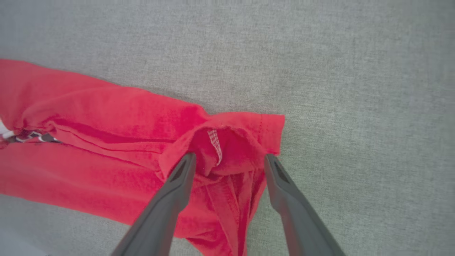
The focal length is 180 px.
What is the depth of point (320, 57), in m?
0.143
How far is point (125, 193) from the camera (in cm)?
15.3
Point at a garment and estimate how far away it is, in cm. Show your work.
Position in the image: (125, 130)
Opposite edges: (116, 220), (143, 89)
Size in the image = sqrt((143 - 116)^2 + (220 - 89)^2) = 134 px
Physical size ≈ 12.1 cm
Depth = focal length * physical size / size in the image = 180 * 12.1 / 134 = 16.3 cm
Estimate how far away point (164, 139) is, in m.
0.144
